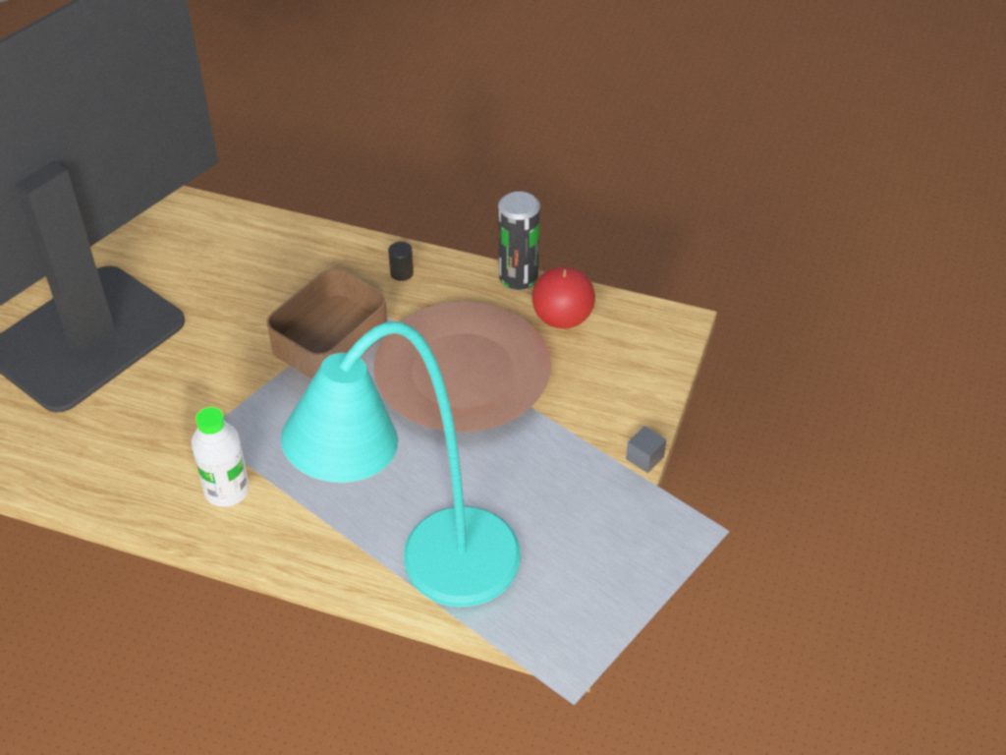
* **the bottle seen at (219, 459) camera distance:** 5.2 ft.
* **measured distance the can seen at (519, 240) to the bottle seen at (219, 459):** 1.6 ft.
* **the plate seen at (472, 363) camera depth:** 5.9 ft.
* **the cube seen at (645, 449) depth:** 5.4 ft.
